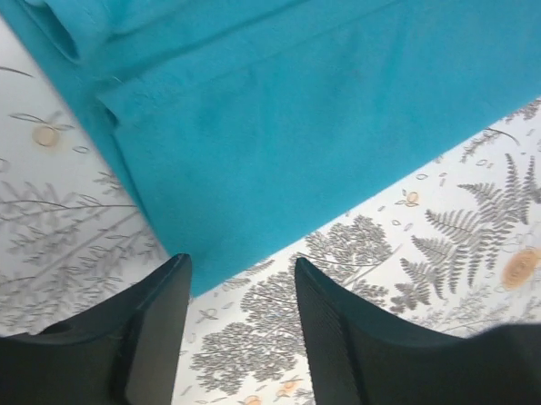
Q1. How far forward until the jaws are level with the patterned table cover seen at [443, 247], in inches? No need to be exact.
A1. 3 in

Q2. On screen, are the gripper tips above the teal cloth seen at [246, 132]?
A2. no

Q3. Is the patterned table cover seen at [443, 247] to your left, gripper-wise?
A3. no

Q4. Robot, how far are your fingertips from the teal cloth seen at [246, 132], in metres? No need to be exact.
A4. 0.07 m

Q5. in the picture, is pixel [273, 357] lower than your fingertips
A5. yes

